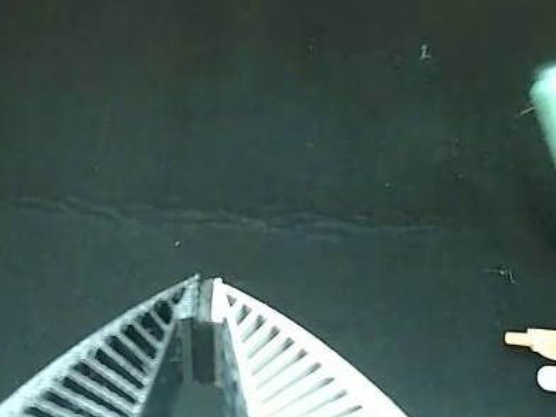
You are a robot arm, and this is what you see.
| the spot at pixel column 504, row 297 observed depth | 31.4 centimeters. |
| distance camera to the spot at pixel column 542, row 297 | 31.1 centimeters. |
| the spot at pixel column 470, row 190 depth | 33.1 centimeters. |
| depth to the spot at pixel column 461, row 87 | 34.7 centimeters. |
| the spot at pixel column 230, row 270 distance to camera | 34.1 centimeters. |
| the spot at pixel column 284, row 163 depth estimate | 35.3 centimeters. |
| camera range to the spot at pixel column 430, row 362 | 31.2 centimeters. |
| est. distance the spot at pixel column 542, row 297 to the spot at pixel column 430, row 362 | 6.2 centimeters. |
